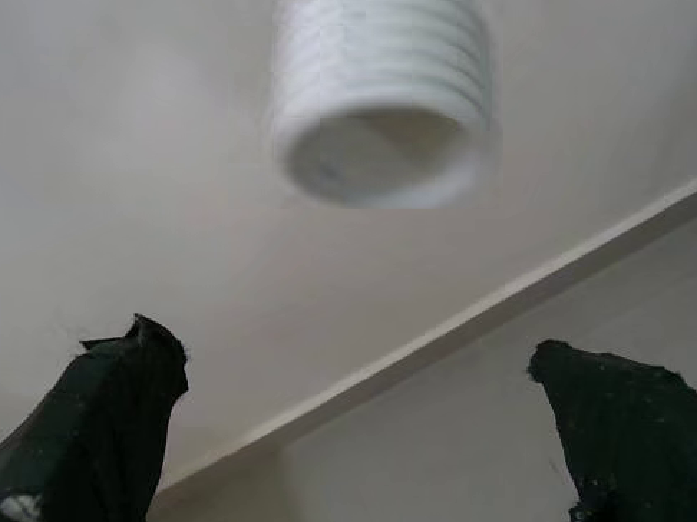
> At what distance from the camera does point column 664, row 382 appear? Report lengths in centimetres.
8.0 cm.
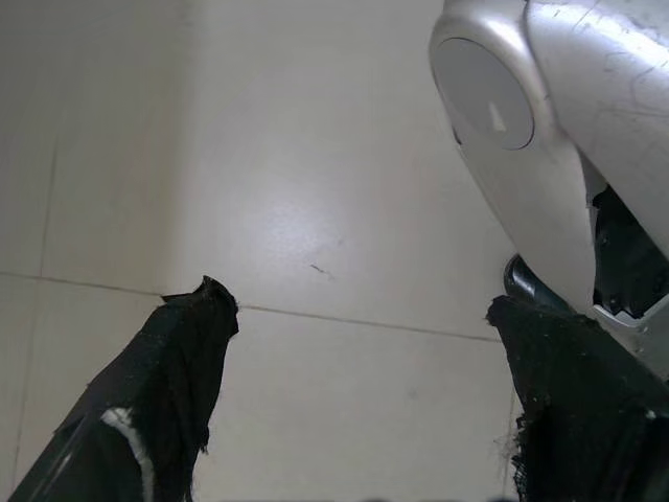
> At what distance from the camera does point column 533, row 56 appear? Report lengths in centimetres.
15.6 cm.
